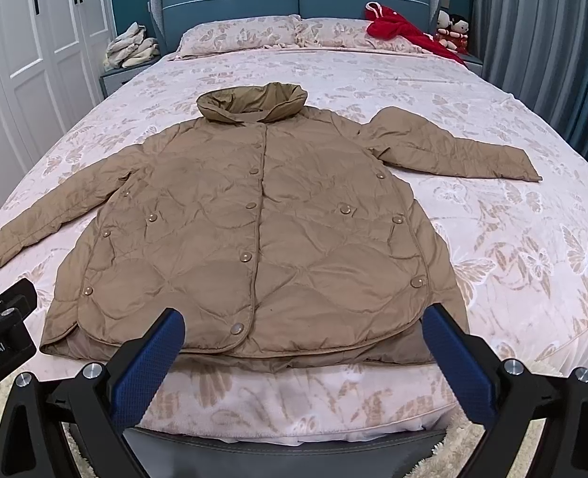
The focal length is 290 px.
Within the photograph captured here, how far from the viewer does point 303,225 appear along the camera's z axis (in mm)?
336

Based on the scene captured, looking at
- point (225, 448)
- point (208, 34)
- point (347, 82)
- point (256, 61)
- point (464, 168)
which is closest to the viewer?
point (225, 448)

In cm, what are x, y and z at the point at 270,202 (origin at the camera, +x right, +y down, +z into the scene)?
(-2.9, -4.6, 36.3)

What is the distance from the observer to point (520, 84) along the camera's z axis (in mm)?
1065

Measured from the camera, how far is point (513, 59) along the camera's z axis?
3.432 feet

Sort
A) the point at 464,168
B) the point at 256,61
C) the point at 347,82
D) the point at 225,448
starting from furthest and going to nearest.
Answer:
the point at 256,61 → the point at 347,82 → the point at 464,168 → the point at 225,448

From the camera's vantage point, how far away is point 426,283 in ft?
0.893

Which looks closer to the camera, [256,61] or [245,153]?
[245,153]

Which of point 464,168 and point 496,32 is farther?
point 496,32

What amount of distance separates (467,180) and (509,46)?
1548 millimetres

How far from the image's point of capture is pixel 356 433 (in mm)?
248

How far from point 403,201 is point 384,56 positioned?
3.938 ft

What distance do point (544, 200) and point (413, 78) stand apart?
2.338 ft

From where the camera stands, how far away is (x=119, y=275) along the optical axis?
285mm

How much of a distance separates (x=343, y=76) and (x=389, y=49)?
2.180 ft

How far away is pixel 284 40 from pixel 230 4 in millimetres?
543

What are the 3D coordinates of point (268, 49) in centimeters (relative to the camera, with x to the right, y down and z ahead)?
(-13.6, -93.9, 122.3)

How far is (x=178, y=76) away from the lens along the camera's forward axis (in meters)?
0.969

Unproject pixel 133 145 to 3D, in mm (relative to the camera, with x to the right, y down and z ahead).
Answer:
(-339, -191, 521)

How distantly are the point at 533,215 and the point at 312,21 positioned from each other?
1473 millimetres

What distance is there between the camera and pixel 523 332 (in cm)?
23.8

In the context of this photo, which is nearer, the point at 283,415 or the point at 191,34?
the point at 283,415

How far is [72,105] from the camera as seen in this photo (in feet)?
4.144
